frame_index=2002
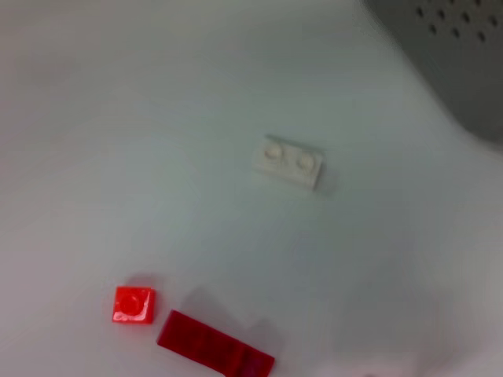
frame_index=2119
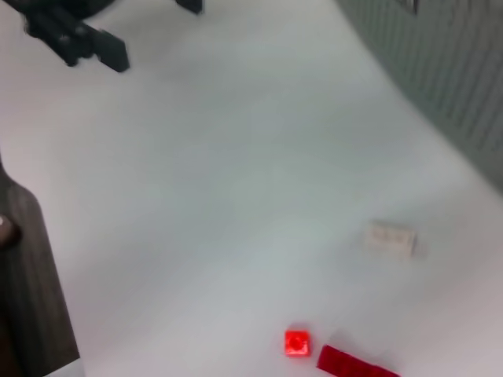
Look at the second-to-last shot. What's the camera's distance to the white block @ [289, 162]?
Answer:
Maybe 23.9 centimetres.
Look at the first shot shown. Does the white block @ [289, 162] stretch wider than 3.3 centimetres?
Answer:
no
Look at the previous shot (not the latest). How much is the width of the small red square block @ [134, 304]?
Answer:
roughly 1.8 centimetres
